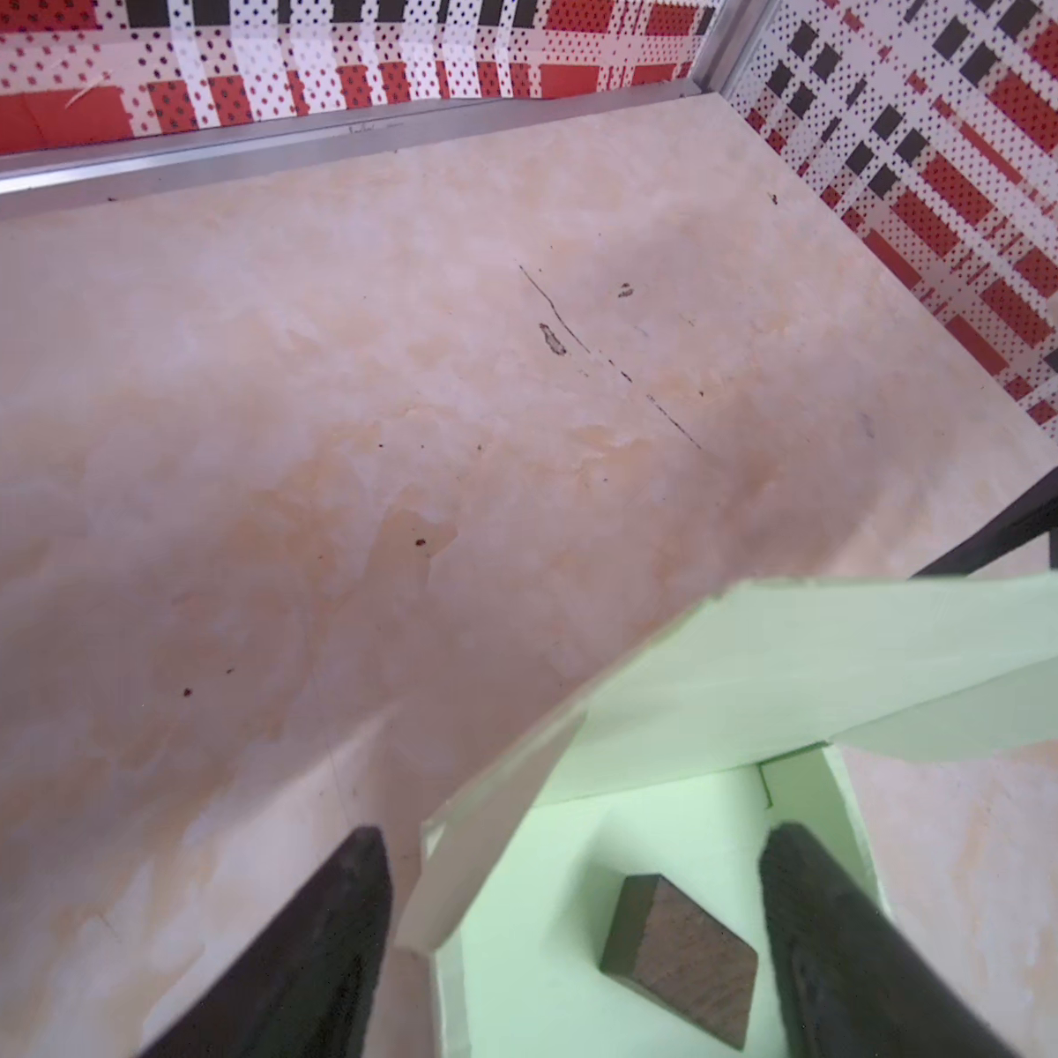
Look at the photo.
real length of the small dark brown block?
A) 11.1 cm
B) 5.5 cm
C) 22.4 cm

B

